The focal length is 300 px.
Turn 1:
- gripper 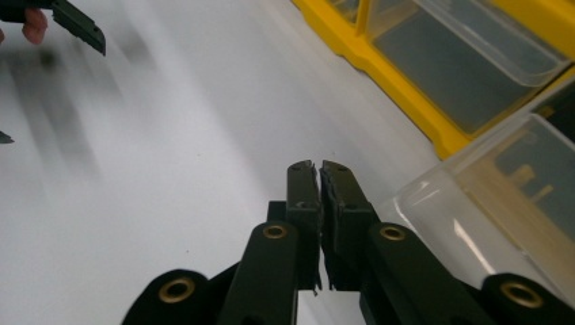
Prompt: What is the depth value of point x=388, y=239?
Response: Roughly 2.6 inches.

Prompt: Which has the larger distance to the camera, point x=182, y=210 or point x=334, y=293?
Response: Point x=182, y=210 lies farther out.

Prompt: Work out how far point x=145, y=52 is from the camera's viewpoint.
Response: 10.9 inches or so.

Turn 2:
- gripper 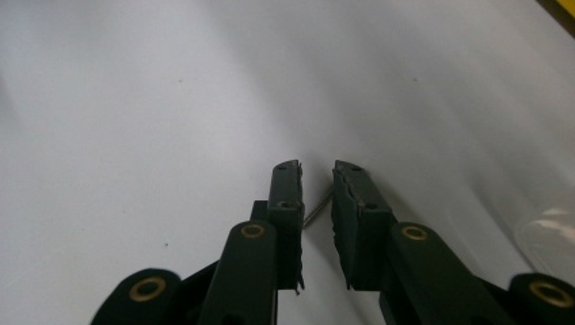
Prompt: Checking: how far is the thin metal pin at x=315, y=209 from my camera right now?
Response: About 4.7 inches from the camera.

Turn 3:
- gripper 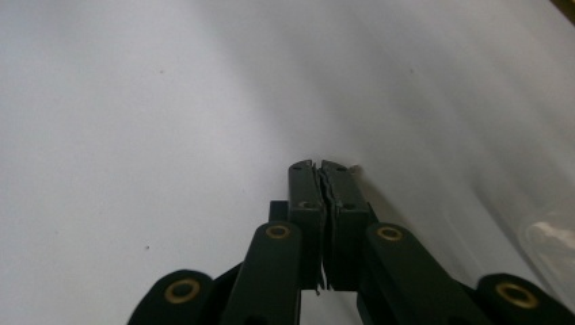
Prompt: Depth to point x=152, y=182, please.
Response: 4.7 inches or so.

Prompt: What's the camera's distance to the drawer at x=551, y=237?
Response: The camera is 4.2 inches from the drawer at x=551, y=237.

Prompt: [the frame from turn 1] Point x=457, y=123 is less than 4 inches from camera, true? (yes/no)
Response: no

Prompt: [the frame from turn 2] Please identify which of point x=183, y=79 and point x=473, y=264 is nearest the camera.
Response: Going with point x=473, y=264.

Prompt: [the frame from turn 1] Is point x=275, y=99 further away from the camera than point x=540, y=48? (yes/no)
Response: yes

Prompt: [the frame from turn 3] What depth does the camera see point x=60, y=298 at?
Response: Roughly 4.5 inches.

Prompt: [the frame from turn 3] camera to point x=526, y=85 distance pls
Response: Close to 4.6 inches.

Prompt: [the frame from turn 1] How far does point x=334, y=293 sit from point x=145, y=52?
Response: Looks like 10.4 inches.

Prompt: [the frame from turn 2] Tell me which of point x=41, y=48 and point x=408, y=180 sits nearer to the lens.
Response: Going with point x=408, y=180.

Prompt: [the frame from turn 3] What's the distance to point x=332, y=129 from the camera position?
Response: Roughly 4.7 inches from the viewpoint.

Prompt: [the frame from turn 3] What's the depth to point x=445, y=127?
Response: Maybe 4.5 inches.

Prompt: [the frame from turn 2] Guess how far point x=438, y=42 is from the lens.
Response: It's about 5.1 inches away.

